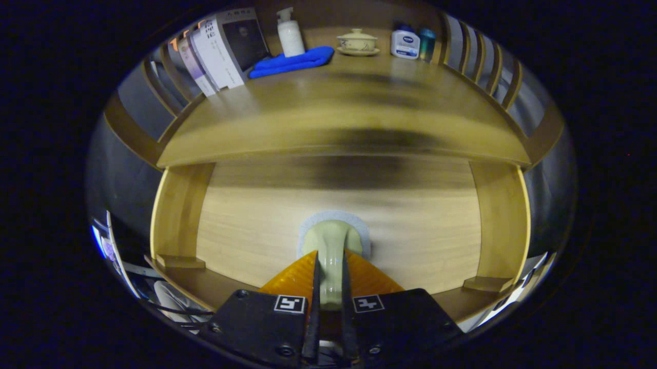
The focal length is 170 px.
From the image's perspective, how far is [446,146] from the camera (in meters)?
0.119

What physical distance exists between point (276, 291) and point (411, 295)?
77 millimetres

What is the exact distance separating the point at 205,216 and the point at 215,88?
0.956 ft

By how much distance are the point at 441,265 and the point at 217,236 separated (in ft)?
1.217

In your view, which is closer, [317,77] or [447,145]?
[447,145]

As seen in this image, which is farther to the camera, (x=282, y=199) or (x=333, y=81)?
(x=282, y=199)

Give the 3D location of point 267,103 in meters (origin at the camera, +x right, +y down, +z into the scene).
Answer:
(-0.078, -0.113, 0.161)

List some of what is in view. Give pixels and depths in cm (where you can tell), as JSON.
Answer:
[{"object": "countertop", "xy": [339, 118], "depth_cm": 13.8}, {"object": "white pump bottle", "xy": [290, 33]}, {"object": "saucer", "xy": [358, 52]}, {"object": "blue cloth", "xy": [292, 61]}]

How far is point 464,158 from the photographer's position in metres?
0.117

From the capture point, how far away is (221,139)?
144mm

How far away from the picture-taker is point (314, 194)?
0.245 metres

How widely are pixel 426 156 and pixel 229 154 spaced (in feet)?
0.591

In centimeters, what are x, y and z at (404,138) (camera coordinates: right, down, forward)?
(5.9, -4.6, 12.4)

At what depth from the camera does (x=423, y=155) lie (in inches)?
4.80

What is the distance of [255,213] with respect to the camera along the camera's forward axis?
0.783 feet

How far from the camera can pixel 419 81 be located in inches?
6.74

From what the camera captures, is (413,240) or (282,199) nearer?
(413,240)

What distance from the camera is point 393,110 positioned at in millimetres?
139
